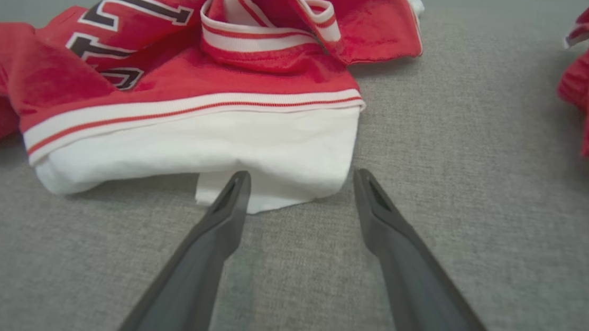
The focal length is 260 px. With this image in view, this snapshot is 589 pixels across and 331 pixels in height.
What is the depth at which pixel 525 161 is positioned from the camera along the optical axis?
4.76 inches

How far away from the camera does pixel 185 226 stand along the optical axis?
112mm

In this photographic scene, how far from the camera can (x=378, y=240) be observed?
82mm

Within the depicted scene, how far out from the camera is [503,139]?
130 mm

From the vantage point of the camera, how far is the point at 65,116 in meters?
0.116

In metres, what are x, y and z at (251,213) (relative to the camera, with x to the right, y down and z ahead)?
(-0.018, 0.021, 0.113)

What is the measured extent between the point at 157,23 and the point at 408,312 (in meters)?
0.185

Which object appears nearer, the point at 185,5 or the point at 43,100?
the point at 43,100

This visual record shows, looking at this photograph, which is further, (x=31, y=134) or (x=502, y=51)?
(x=502, y=51)

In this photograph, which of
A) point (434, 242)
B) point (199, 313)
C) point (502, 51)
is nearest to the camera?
point (199, 313)

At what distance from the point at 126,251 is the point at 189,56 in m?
0.123

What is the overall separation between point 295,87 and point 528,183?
4.78 inches

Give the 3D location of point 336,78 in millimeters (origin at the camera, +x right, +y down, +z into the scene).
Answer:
(24, -51, 152)

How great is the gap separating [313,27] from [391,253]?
0.407ft

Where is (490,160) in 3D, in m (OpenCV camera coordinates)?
(0.093, -0.002, 0.122)

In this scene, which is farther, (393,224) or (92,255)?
(92,255)

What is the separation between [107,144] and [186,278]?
0.267 ft

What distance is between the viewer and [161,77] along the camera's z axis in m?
0.154

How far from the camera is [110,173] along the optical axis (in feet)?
0.358

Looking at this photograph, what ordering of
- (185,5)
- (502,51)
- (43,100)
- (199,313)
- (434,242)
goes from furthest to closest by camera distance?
(502,51)
(185,5)
(43,100)
(434,242)
(199,313)

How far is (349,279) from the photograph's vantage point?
9.6 cm

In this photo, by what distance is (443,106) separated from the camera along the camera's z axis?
146 millimetres

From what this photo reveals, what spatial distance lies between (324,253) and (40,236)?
0.128 m
